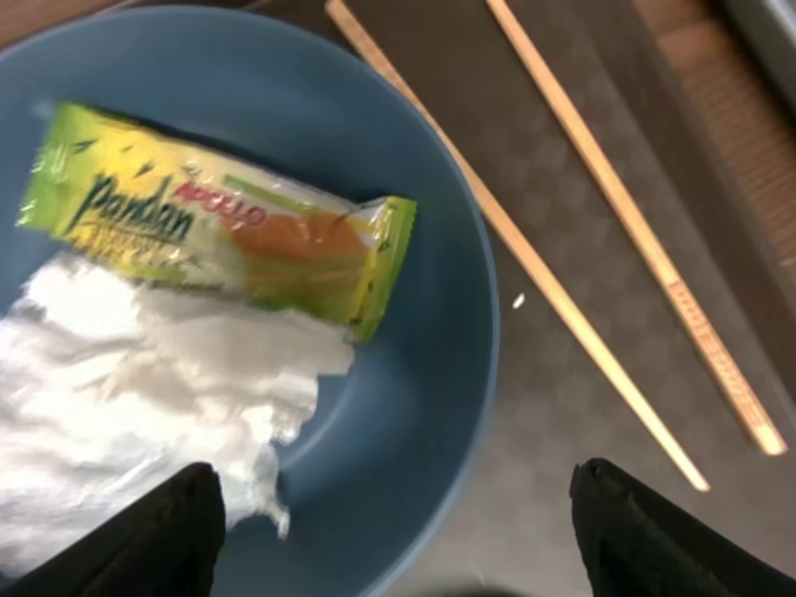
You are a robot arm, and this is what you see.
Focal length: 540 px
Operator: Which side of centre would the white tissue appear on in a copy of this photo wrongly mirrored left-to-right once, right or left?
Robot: right
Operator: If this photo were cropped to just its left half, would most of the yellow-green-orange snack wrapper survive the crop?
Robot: yes
